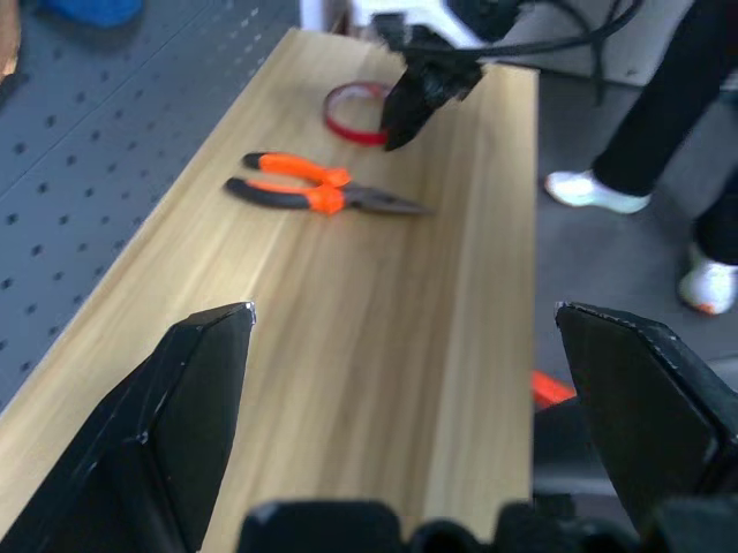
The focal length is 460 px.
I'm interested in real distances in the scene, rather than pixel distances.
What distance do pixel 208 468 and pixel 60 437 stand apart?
24.4cm

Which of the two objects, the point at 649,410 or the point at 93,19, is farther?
the point at 93,19

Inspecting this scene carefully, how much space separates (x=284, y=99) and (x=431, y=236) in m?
0.22

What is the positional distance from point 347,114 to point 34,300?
0.31 m

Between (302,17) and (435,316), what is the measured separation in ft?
1.46

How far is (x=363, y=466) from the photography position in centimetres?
26.7

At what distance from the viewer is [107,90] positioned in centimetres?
27.3

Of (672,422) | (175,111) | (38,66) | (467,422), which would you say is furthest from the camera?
(175,111)

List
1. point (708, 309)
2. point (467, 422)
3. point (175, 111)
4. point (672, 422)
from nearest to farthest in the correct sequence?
point (672, 422) < point (467, 422) < point (175, 111) < point (708, 309)

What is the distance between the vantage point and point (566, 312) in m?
0.10

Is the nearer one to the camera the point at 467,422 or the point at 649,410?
the point at 649,410

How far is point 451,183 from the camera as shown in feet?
1.32

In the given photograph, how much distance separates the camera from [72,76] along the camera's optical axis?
9.67 inches

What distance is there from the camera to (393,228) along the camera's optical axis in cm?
36.8

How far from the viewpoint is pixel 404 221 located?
1.222 ft

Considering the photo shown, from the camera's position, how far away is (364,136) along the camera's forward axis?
419 millimetres

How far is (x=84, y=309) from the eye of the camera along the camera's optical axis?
303mm

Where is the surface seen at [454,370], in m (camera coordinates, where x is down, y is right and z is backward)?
(0.060, 0.057, -0.298)

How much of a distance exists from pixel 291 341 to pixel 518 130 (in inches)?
12.30

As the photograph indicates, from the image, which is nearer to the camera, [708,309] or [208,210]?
[208,210]

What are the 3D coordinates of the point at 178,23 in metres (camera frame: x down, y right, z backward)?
(-0.183, -0.136, -0.324)

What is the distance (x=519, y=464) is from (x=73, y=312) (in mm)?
290

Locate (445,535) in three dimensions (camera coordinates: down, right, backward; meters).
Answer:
(0.027, 0.008, -0.048)
